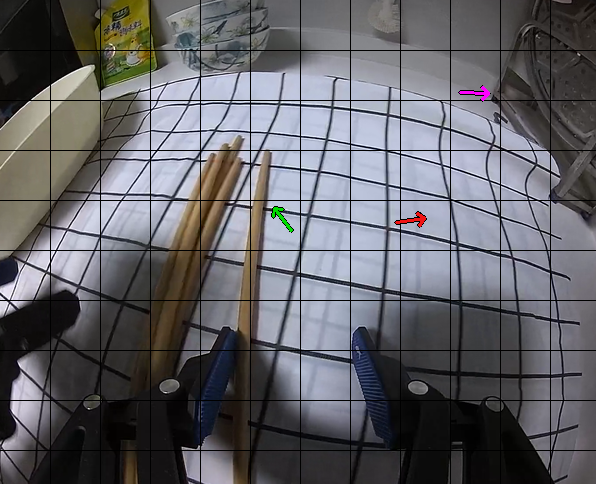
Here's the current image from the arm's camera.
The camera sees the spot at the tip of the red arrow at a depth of 0.159 meters.
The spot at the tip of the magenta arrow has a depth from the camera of 0.292 meters.
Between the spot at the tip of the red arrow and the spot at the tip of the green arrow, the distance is 0.094 meters.
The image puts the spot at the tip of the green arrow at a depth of 0.163 meters.
